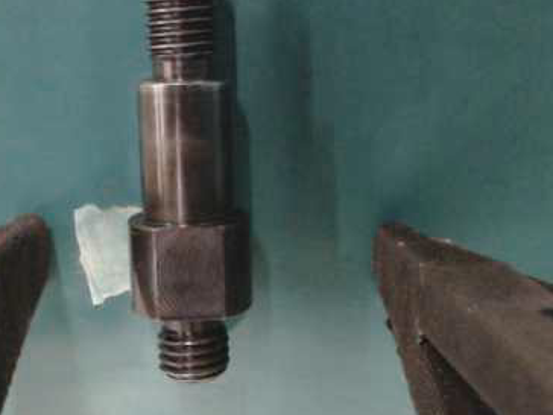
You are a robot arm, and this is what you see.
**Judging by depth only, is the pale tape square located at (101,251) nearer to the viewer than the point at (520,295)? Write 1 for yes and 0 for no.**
0

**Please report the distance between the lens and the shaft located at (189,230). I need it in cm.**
Roughly 13.7 centimetres

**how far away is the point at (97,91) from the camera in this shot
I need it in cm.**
Roughly 14.5 centimetres

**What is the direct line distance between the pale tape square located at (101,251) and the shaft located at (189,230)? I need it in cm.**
Roughly 2.1 centimetres

